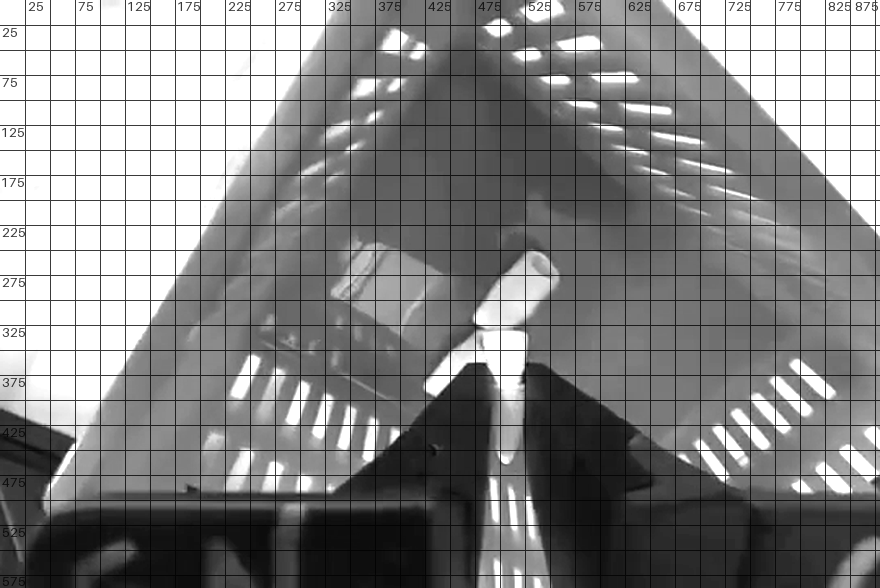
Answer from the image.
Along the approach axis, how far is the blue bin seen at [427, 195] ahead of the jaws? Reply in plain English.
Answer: 2.6 cm.
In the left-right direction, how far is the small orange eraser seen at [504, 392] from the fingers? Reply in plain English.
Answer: Roughly 0.3 cm left.
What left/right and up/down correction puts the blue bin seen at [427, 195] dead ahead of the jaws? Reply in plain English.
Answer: That's 1.9 cm left and 3.6 cm up.
